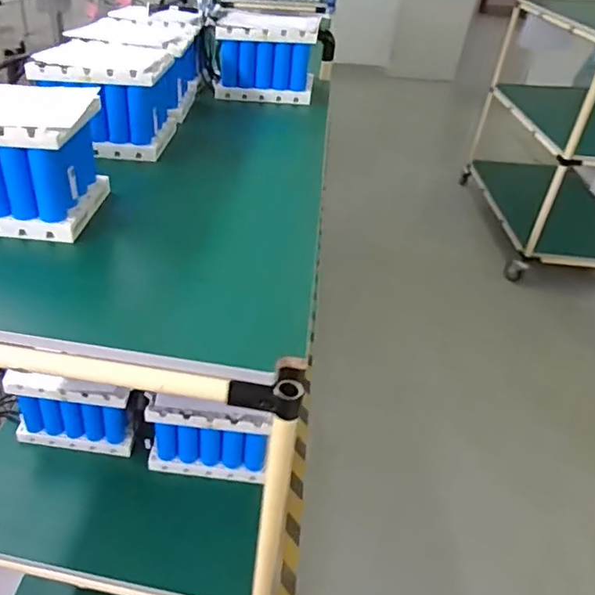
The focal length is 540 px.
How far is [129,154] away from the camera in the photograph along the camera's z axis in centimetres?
98.8

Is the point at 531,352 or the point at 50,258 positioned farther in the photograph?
the point at 531,352

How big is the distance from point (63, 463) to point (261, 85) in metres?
0.98

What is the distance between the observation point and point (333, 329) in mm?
2388

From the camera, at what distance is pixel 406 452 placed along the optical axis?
5.993 ft

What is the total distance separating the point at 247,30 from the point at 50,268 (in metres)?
0.83

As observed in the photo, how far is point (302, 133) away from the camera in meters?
1.20

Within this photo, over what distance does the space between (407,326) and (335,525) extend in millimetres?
1051

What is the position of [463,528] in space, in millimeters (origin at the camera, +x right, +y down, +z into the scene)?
(427, 616, 1580)

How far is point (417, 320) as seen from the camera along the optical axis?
2.43 metres

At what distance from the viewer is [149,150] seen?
3.246 ft

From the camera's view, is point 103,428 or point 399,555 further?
point 399,555

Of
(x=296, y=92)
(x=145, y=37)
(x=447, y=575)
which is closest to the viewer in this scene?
(x=145, y=37)

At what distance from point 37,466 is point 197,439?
0.32m

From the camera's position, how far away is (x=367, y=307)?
2473mm

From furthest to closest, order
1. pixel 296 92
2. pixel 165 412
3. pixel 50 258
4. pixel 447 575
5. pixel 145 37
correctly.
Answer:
pixel 447 575 → pixel 296 92 → pixel 145 37 → pixel 165 412 → pixel 50 258

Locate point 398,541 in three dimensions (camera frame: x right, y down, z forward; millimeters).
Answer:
(251, 642, 1528)

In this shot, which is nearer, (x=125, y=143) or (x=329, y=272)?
(x=125, y=143)

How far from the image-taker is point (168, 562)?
3.174 ft

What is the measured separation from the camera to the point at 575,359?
2.42 metres

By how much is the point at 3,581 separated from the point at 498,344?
1.97 m

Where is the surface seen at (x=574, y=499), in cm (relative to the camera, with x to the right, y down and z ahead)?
(82.4, 61.5, 185.9)

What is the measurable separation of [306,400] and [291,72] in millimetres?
1169
